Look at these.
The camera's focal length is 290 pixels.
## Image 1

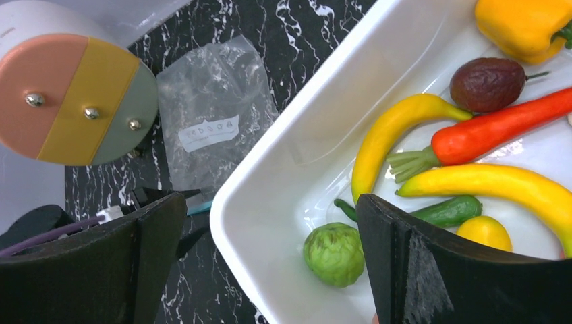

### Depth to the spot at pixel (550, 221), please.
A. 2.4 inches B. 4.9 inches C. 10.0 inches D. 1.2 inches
C

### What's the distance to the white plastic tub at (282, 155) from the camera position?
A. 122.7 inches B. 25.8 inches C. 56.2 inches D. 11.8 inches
D

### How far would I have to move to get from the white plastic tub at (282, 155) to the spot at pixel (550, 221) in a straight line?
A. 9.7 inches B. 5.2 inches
A

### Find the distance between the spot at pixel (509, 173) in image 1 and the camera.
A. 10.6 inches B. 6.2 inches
A

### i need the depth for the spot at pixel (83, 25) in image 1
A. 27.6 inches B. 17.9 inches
B

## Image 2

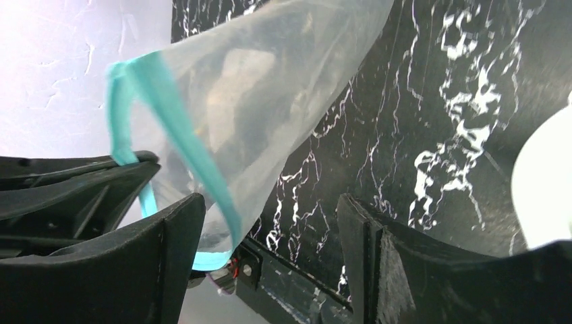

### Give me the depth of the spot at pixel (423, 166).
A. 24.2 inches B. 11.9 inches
B

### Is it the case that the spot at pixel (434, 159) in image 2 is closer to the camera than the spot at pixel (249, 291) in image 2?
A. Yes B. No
A

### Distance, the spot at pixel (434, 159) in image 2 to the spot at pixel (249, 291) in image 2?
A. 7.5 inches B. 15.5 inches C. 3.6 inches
B

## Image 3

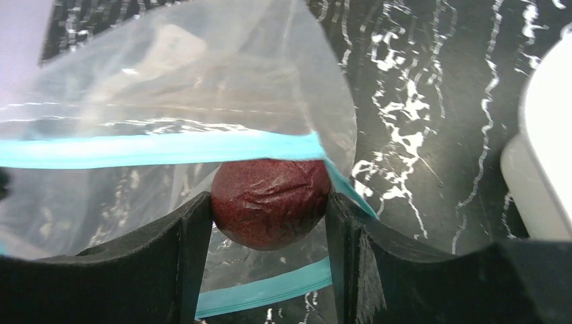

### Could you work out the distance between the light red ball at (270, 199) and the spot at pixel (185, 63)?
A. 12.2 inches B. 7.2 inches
A

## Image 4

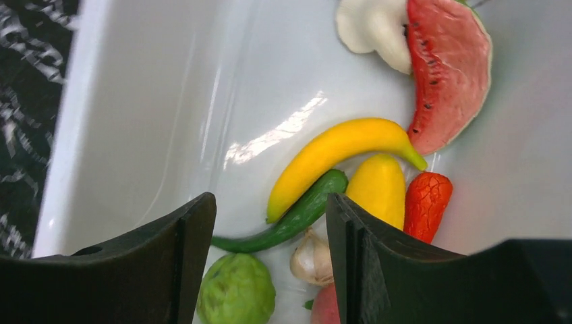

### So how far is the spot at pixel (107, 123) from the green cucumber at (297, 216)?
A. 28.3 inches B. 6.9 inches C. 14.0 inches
B

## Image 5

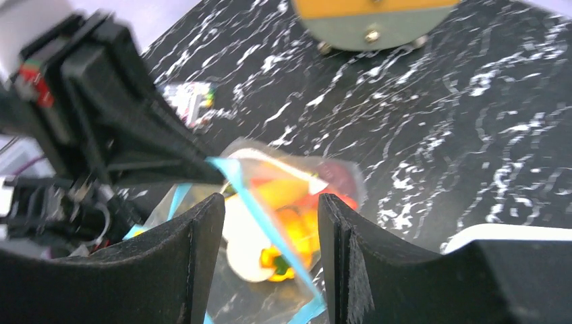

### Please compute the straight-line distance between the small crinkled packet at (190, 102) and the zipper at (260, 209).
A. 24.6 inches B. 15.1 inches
B

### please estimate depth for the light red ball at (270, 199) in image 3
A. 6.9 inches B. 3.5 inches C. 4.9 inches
C

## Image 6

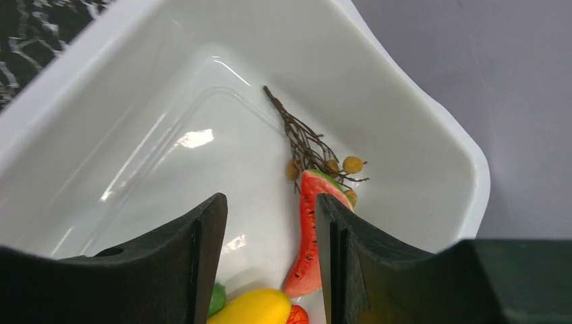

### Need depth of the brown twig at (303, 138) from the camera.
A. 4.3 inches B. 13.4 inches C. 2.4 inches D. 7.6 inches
B

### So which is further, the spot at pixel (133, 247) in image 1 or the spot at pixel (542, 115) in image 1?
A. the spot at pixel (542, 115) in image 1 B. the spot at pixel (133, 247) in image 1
A

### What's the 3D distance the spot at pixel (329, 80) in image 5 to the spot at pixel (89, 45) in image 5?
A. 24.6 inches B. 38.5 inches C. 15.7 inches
C

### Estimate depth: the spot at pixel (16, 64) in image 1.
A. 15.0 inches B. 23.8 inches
A

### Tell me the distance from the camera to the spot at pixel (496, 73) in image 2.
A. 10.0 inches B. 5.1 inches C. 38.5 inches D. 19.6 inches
A

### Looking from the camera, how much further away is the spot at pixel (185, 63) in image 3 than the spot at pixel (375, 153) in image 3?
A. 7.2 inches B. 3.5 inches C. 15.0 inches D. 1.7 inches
B

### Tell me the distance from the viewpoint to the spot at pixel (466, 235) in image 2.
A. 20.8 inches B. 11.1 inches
B

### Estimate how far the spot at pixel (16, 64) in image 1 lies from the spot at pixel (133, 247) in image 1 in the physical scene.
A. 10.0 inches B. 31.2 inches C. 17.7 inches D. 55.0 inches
C

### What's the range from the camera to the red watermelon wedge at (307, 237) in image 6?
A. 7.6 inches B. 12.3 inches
B

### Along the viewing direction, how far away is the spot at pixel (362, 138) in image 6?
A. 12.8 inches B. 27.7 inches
A

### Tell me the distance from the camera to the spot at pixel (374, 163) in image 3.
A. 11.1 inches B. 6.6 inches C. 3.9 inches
A

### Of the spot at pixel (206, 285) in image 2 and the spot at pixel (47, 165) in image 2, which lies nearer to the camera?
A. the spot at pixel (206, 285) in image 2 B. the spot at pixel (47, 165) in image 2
B

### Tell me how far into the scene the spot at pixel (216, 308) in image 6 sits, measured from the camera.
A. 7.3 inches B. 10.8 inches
B

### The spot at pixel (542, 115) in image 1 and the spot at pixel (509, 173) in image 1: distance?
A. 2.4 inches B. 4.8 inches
A

